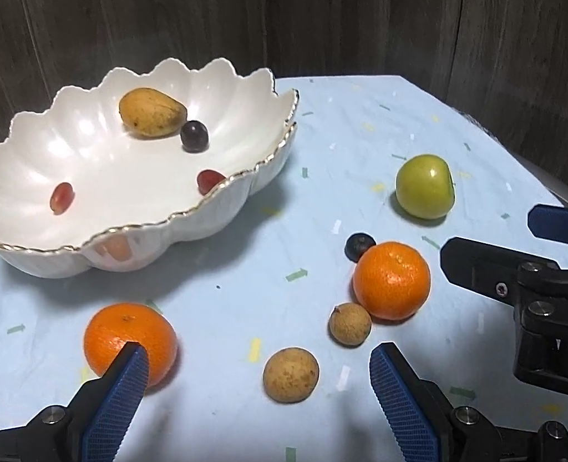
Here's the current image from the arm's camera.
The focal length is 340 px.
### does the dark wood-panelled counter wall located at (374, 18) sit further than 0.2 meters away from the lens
Yes

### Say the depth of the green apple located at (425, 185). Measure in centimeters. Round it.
22 centimeters

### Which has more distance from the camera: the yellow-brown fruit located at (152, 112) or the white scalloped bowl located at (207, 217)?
The yellow-brown fruit

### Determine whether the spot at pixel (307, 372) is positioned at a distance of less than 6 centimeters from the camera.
No

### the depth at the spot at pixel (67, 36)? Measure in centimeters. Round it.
35 centimeters

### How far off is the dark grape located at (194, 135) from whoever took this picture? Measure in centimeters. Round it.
29 centimeters

